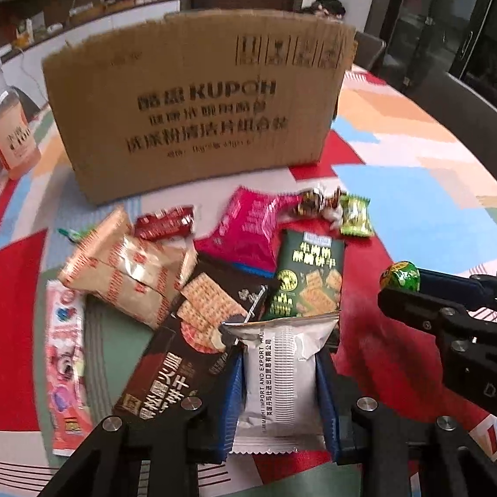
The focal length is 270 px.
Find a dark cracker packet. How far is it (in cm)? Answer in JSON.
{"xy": [183, 358], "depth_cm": 14.0}
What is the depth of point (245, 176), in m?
0.237
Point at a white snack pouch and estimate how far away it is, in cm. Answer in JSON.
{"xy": [280, 419], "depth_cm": 9.5}
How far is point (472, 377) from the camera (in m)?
0.072
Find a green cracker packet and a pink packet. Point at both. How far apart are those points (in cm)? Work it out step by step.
Green cracker packet: at (312, 260), depth ≈ 18.5 cm
Pink packet: at (243, 236), depth ≈ 17.9 cm
Gap across the image ≈ 4.9 cm
Depth gap = 18.5 - 17.9 = 0.6 cm
Straight-line distance = √(gap across the image² + depth gap²) = √(4.9² + 0.6²) = 4.9 cm
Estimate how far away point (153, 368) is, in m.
0.135
